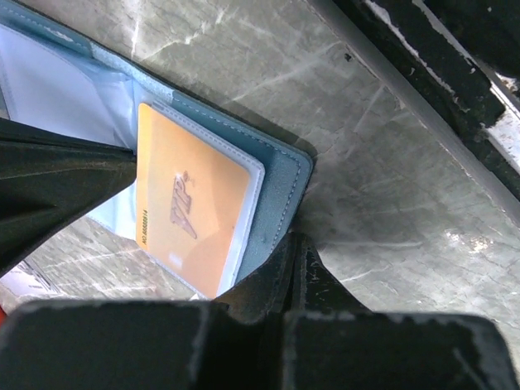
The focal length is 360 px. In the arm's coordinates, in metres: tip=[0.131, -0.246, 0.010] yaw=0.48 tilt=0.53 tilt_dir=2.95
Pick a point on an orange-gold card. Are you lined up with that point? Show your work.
Orange-gold card: pixel (192, 181)
Where the gripper would land: (303, 238)
Error right in the image ≈ -0.046 m
Error up in the image ≈ 0.022 m
Image right, in the arm's axes = (cos(yaw), sin(yaw)) = (cos(0.48), sin(0.48)) = (0.887, 0.462)
Image up, in the arm's axes = (-sin(yaw), cos(yaw)) = (-0.462, 0.887)
Move = error right × image right + error up × image up = -0.046 × (0.887, 0.462) + 0.022 × (-0.462, 0.887) = (-0.051, -0.002) m
New position = tip + move = (0.131, -0.246) + (-0.051, -0.002) = (0.080, -0.248) m
Distance to move = √((-0.051)² + (-0.002)²) = 0.051 m
Lined up (within 0.02 m)? 0.051 ≥ 0.02, so no
